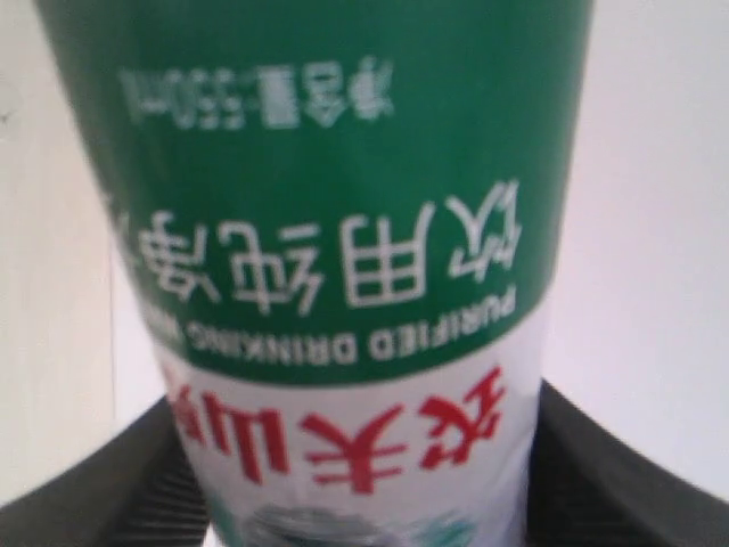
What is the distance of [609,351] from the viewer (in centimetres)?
43.8

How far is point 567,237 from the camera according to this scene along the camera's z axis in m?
0.422

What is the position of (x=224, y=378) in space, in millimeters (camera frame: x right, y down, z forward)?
(-17, 16, 69)

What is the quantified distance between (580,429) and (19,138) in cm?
48.6

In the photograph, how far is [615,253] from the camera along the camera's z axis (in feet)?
1.341

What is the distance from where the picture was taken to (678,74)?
14.00 inches

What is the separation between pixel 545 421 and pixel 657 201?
346 mm

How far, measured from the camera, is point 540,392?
0.328 feet

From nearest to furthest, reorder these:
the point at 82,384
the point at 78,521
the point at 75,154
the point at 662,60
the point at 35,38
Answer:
the point at 78,521, the point at 662,60, the point at 35,38, the point at 75,154, the point at 82,384

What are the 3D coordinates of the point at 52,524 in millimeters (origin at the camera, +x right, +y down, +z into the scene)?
(-35, 31, 63)

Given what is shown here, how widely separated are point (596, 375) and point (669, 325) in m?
0.070

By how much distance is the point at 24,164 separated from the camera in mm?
461

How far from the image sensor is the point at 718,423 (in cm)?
41.9

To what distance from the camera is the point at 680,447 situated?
0.441 meters

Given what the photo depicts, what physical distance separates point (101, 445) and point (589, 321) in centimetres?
63.1

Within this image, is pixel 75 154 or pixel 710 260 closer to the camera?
pixel 710 260

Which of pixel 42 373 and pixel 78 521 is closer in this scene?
pixel 78 521
